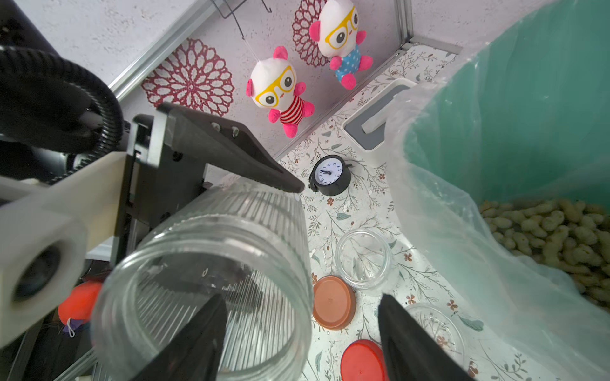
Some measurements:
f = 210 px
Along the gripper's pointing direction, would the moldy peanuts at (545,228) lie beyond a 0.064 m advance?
yes

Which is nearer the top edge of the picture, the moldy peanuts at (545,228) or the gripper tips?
the moldy peanuts at (545,228)

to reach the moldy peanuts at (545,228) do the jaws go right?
yes

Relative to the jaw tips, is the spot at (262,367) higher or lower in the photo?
lower

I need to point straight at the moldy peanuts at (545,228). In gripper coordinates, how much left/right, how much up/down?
0.297 m to the right and 0.072 m down

